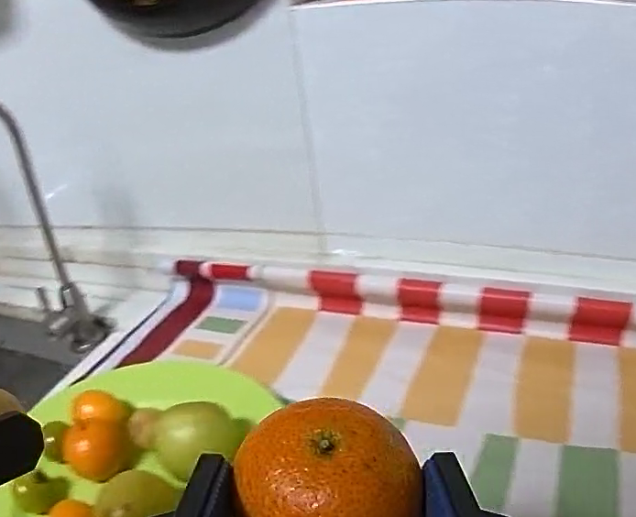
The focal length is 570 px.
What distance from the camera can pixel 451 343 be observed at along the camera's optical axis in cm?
41.4

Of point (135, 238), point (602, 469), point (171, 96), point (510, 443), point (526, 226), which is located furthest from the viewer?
point (135, 238)

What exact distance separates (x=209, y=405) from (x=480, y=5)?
1.000 feet

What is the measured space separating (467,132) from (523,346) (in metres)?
0.161

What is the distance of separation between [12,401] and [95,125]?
0.412 m

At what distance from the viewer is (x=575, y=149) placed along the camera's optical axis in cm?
35.7

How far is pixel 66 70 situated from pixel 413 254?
0.372 meters

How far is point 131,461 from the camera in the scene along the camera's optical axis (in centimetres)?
33.0

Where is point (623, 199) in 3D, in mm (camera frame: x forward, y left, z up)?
(357, -215, 46)

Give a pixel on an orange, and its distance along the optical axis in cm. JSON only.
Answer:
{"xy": [327, 500], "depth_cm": 9.9}

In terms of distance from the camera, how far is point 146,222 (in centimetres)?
54.3

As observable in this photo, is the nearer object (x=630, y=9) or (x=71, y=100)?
(x=630, y=9)

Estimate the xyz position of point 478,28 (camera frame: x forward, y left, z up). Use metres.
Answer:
(0.347, -0.106, 0.156)

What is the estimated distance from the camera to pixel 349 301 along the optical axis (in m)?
0.465

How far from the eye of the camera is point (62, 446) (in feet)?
1.040

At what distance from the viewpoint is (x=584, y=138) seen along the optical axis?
35.1 cm

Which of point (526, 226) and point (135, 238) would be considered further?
point (135, 238)

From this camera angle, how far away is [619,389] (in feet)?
1.117
